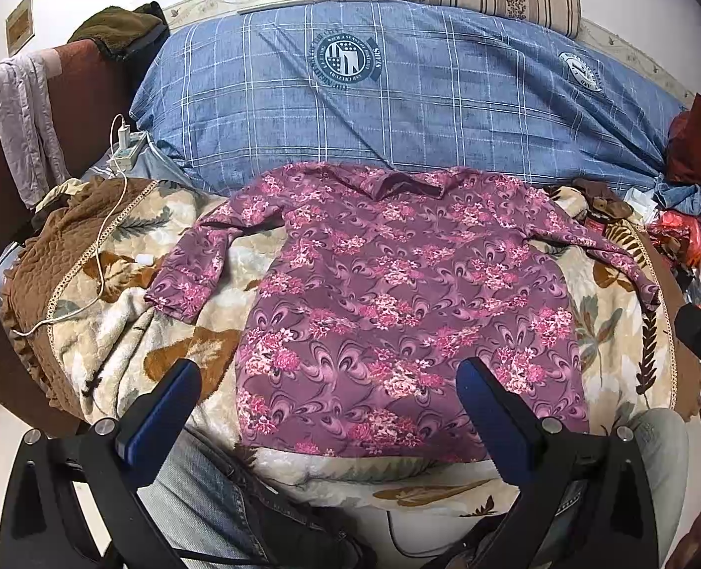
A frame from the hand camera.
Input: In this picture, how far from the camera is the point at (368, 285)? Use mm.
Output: Roughly 406 mm
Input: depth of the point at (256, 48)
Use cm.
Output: Roughly 50.0 cm
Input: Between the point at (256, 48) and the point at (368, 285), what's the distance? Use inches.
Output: Roughly 22.3 in
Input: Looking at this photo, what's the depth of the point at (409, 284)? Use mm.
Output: Roughly 399 mm
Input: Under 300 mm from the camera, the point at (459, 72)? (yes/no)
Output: No
